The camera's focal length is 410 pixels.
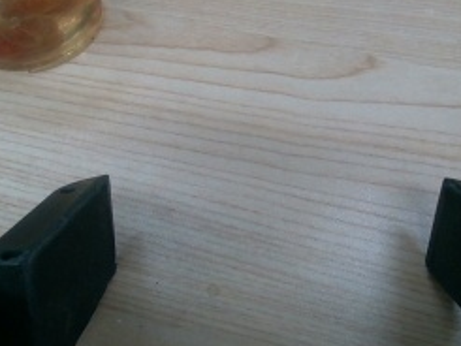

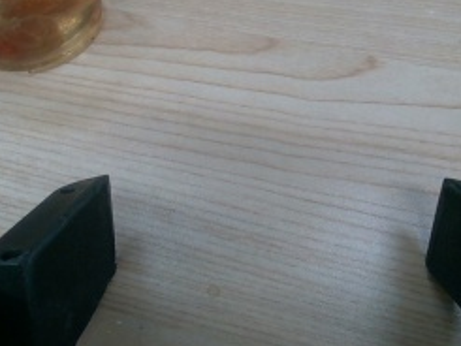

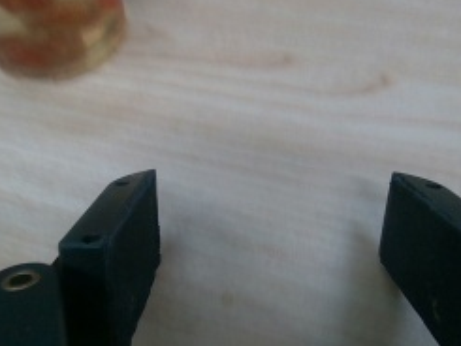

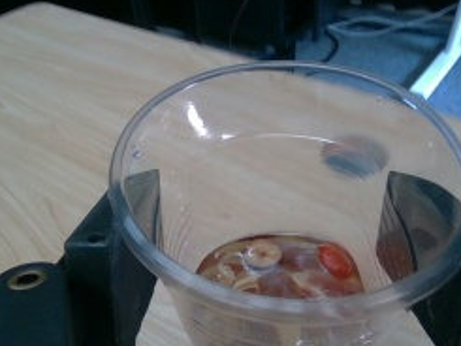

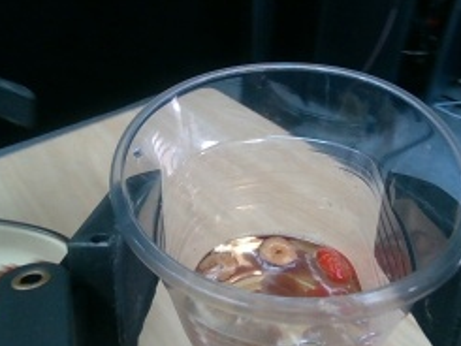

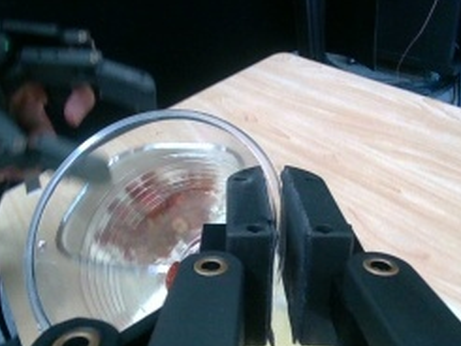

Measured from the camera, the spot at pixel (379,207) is forty-five centimetres away.
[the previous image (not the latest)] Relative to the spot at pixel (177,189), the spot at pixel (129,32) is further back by one hundred twenty-six centimetres.
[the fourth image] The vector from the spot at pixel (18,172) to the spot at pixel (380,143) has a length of thirty centimetres.
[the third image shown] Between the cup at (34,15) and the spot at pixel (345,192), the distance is ten centimetres.
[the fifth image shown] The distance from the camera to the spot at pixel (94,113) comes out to one hundred forty-four centimetres.
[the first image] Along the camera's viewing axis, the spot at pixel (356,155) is twelve centimetres out.
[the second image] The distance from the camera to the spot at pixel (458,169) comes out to eleven centimetres.
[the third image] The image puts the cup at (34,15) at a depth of twelve centimetres.
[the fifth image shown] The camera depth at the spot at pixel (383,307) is six centimetres.
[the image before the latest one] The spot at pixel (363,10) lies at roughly one hundred thirty-seven centimetres from the camera.
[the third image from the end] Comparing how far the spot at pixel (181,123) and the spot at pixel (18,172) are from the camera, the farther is the spot at pixel (18,172).
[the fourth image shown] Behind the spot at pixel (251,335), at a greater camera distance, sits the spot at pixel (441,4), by one hundred seventy-four centimetres.
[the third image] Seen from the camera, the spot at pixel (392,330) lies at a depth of ten centimetres.
